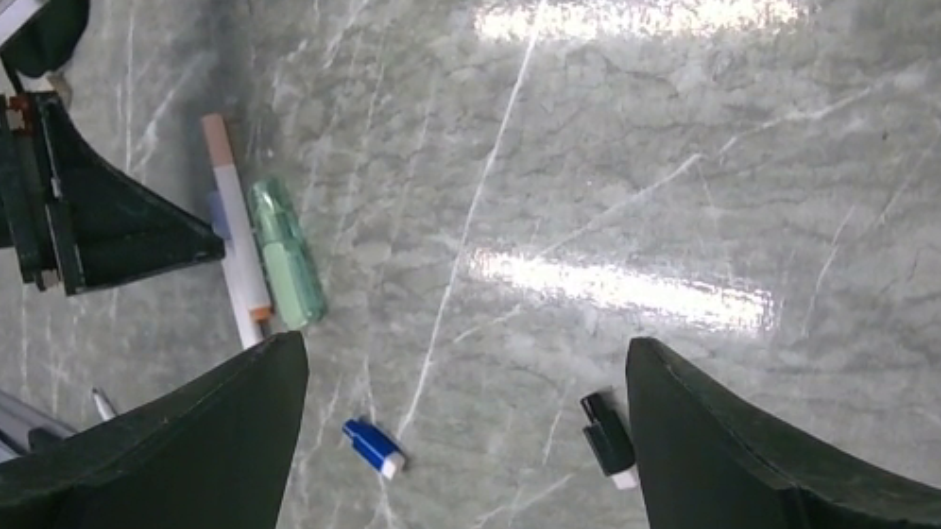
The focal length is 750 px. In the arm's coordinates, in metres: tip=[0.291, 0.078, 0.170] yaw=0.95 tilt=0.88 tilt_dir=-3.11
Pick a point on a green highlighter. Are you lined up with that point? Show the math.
Green highlighter: at (291, 276)
Spot straight below the gripper: (736, 235)
Error right in the picture ≈ -0.236 m
Error up in the picture ≈ -0.046 m
Picture right, in the arm's axes = (cos(yaw), sin(yaw)) = (cos(0.95), sin(0.95)) = (0.582, 0.813)
Picture up, in the arm's axes = (-sin(yaw), cos(yaw)) = (-0.813, 0.582)
Move = error right × picture right + error up × picture up = -0.236 × (0.582, 0.813) + (-0.046) × (-0.813, 0.582) = (-0.100, -0.219) m
New position = tip + move = (0.291, 0.078) + (-0.100, -0.219) = (0.191, -0.141) m
Distance to move = √((-0.100)² + (-0.219)²) = 0.241 m
Lined up (within 0.02 m)? 0.241 ≥ 0.02, so no
